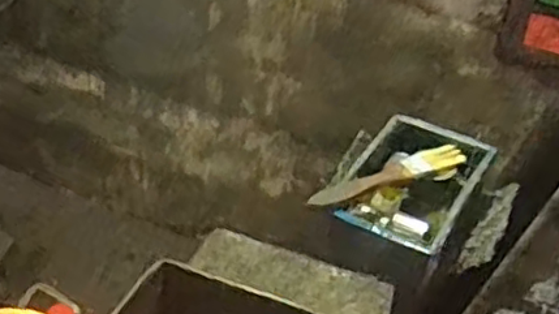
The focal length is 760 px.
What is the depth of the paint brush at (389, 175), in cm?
62.8
